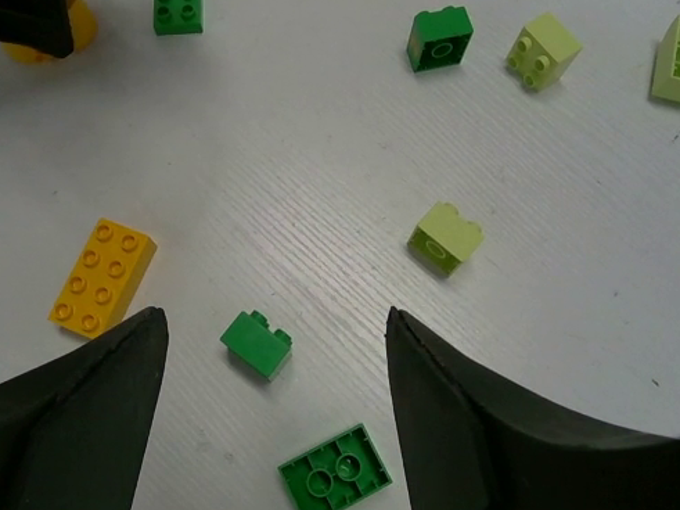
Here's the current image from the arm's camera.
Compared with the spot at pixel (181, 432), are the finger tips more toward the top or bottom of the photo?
top

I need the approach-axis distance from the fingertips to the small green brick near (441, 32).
approx. 22.8 cm

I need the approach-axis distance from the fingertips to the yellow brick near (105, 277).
approx. 9.9 cm

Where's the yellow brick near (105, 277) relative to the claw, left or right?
left

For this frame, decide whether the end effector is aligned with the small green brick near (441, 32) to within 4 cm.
no

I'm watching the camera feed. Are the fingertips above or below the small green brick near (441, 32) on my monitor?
below

